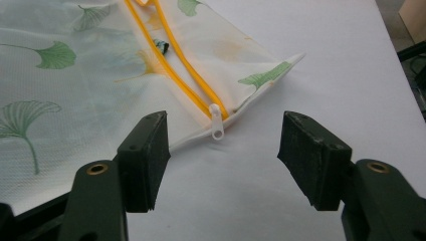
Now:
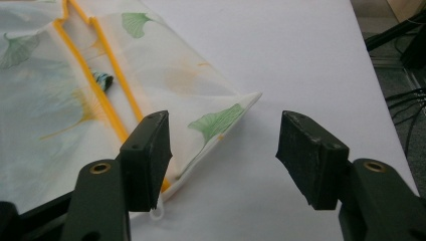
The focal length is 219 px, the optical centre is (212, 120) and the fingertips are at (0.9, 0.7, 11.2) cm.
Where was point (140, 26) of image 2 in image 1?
[192, 7]
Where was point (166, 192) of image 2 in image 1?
[225, 121]
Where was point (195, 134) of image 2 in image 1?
[245, 86]
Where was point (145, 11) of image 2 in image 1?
out of view
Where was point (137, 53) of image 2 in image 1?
[189, 28]
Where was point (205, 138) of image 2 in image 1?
[256, 86]
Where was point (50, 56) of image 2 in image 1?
[116, 25]
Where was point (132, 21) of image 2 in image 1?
[185, 3]
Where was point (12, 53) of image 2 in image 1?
[87, 19]
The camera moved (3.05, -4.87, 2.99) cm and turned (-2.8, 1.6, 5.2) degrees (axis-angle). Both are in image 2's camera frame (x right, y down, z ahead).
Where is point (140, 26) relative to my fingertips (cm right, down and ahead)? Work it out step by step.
Same point in image 1: (192, 7)
Lens distortion: small
With the camera's turn undone = (192, 7) rotated by (2.8, -1.6, -5.2) degrees = (174, -5)
Disparity in x = 174 − 140 = 34 px
Pixels from centre = 174 − 212 = -38 px
Depth = (focal length × move right − pixels from centre × move ahead) / disparity = (219 × 3.05 − (-38) × 2.99) / 34 = (667.95 − (-113.62)) / 34 = 781.57 / 34 = 23.0 cm
Right of the camera = (x − centre x) × depth / focal length = (140 − 212) × 23.0 / 219 = -7.6 cm
Down from the camera = (y − centre y) × depth / focal length = (26 − 120) × 23.0 / 219 = -9.9 cm
Offset = (right, down, depth) − fingertips = (-7.6, -9.9, 23.0) − (0.9, 0.7, 11.2) = (-8.5, -10.6, 11.8) cm
Between the fingers? no
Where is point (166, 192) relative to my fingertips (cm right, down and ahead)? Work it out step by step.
Same point in image 1: (225, 121)
Lens distortion: small
With the camera's turn undone = (225, 121) rotated by (2.8, -1.6, -5.2) degrees = (218, 109)
Disparity in y = 109 − 192 = -83 px
Pixels from centre = 109 − 120 = -11 px
Depth = (focal length × move down − pixels from centre × move ahead) / disparity = (219 × (-4.87) − (-11) × 2.99) / (-83) = (-1066.53 − (-32.89)) / (-83) = -1033.64 / (-83) = 12.5 cm
Right of the camera = (x − centre x) × depth / focal length = (166 − 212) × 12.5 / 219 = -2.6 cm
Down from the camera = (y − centre y) × depth / focal length = (192 − 120) × 12.5 / 219 = 4.1 cm
Offset = (right, down, depth) − fingertips = (-2.6, 4.1, 12.5) − (0.9, 0.7, 11.2) = (-3.5, 3.4, 1.3) cm
Between the fingers? no
